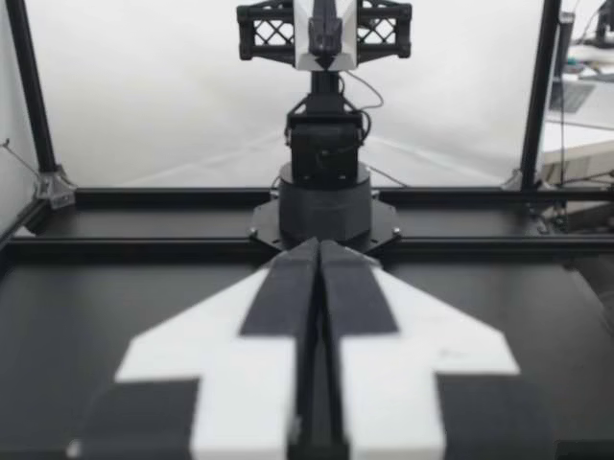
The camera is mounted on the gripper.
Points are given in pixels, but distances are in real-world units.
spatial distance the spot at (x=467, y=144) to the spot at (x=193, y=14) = 47.5 cm
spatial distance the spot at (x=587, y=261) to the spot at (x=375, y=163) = 39.0 cm
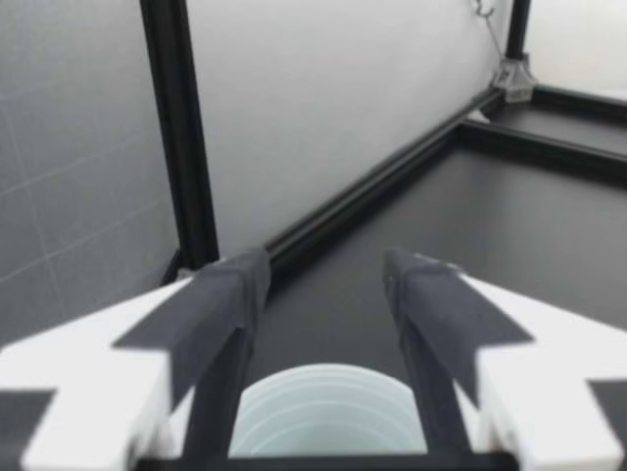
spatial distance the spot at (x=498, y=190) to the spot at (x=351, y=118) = 16.9 cm
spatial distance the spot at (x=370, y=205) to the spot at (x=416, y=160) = 10.1 cm
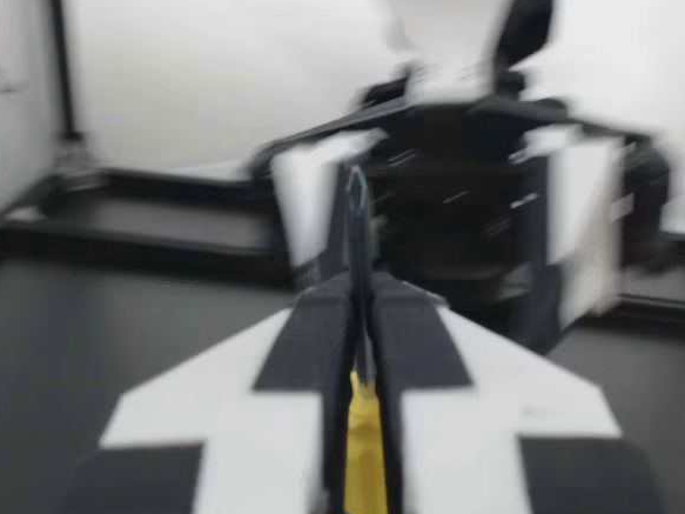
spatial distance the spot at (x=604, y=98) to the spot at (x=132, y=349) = 58.6 cm
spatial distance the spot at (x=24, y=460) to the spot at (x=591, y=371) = 40.4 cm
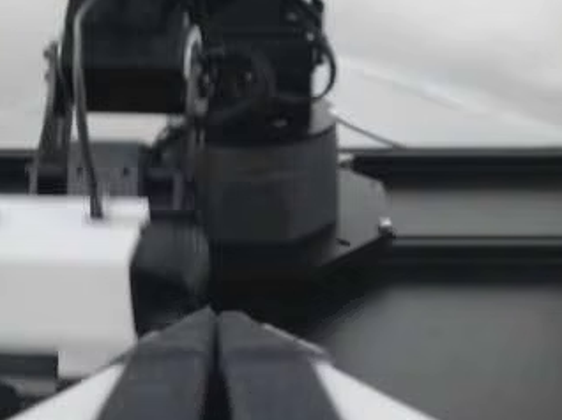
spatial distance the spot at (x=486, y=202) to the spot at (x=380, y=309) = 19.3 cm
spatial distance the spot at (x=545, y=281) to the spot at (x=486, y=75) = 29.1 cm
